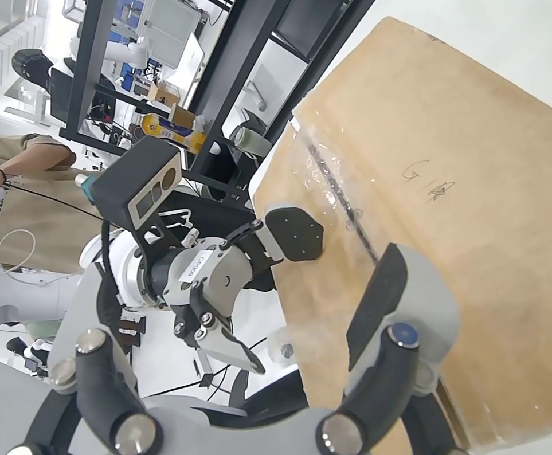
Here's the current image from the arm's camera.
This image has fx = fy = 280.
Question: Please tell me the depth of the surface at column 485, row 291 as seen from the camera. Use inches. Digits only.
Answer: 5.6

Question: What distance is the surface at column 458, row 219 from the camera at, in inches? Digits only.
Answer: 6.5

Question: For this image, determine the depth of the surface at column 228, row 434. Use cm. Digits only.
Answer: 5.9

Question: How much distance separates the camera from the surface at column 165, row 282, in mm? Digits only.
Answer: 238

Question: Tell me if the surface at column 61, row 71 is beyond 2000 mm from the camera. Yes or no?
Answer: no

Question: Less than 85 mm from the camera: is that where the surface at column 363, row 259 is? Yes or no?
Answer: no

